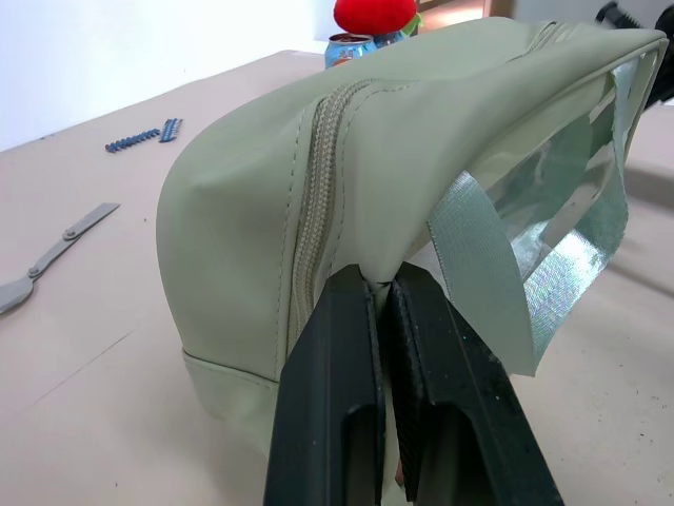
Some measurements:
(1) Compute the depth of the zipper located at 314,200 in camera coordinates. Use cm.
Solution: 10 centimeters
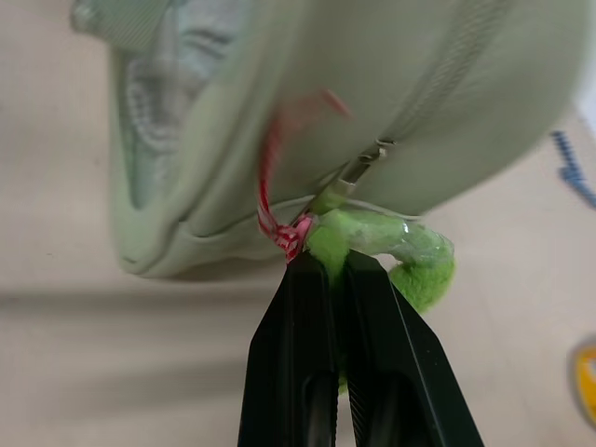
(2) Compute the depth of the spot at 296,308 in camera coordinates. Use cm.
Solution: 7 centimeters
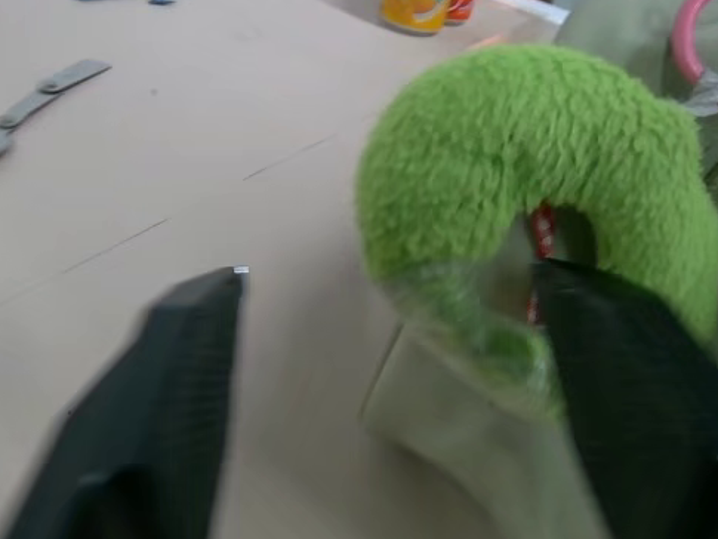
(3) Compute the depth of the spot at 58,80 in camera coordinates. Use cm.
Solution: 33 centimeters
